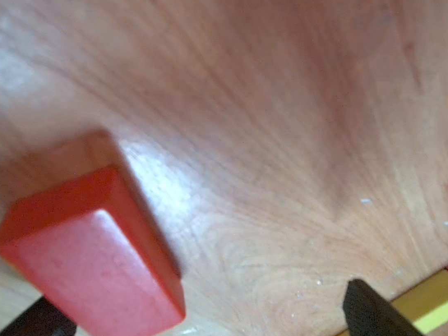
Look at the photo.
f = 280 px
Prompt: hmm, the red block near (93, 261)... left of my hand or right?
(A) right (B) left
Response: B

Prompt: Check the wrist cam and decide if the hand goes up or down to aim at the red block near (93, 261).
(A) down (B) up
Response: B

